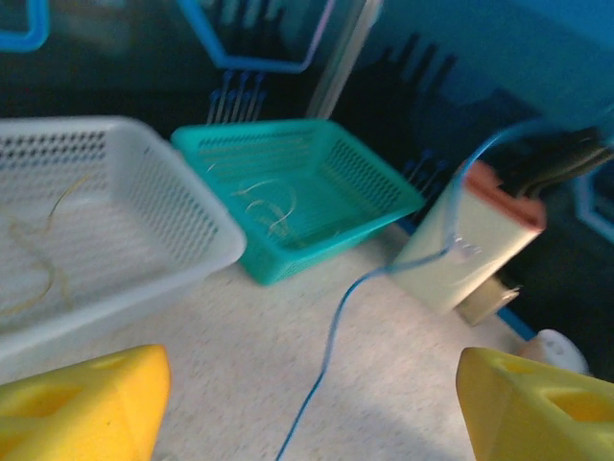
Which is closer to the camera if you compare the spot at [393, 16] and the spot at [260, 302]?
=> the spot at [260, 302]
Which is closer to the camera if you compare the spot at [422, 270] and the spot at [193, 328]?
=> the spot at [193, 328]
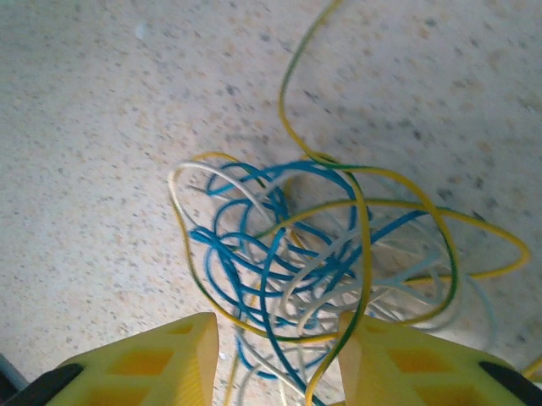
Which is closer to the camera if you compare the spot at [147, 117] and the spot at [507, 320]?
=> the spot at [507, 320]
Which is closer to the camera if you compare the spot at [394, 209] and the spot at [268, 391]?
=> the spot at [394, 209]
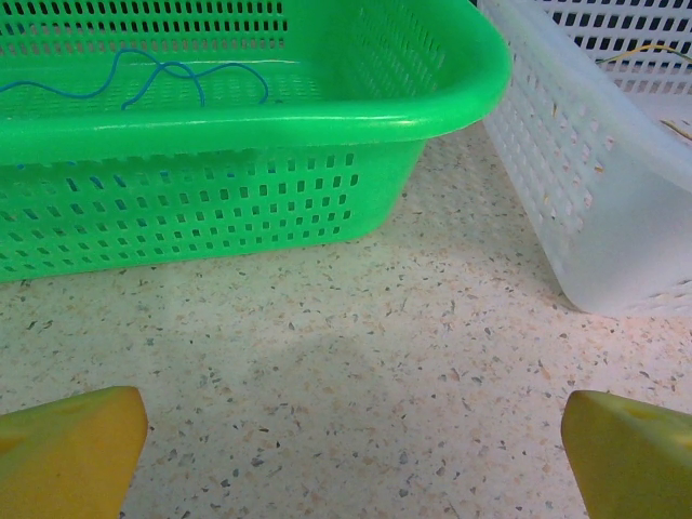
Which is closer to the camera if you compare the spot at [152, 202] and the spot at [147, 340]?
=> the spot at [152, 202]
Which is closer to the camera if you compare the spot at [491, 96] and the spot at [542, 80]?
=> the spot at [491, 96]
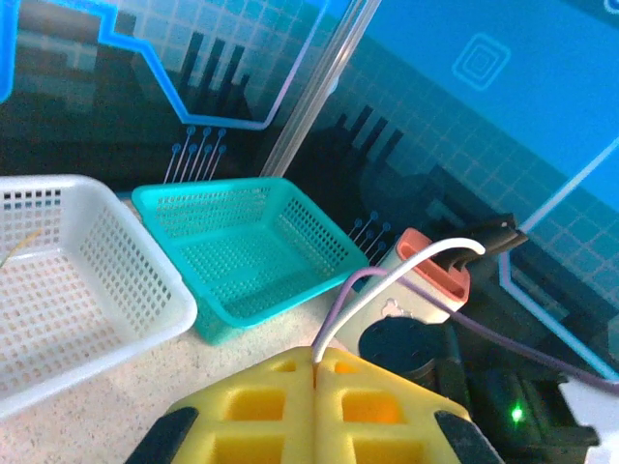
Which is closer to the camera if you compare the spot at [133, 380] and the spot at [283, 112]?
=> the spot at [133, 380]
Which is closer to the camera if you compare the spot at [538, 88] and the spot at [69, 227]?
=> the spot at [69, 227]
